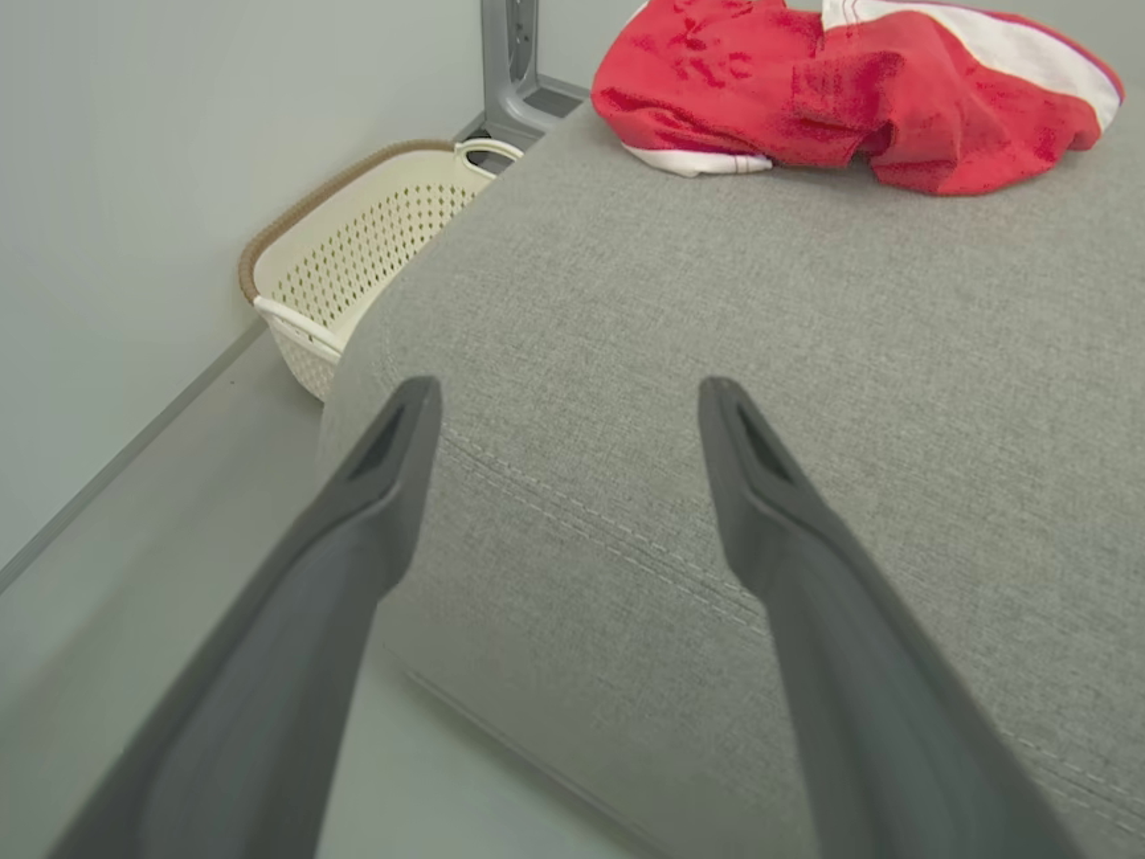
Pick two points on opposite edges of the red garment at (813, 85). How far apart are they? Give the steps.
True size ≈ 26.8 cm
Opposite edges: (599, 68), (1115, 110)
Size in pixels = √((1115 − 599)² + (110 − 68)²) = 518 px
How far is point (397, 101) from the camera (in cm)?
70.9
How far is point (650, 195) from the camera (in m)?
0.310
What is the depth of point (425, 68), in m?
0.733
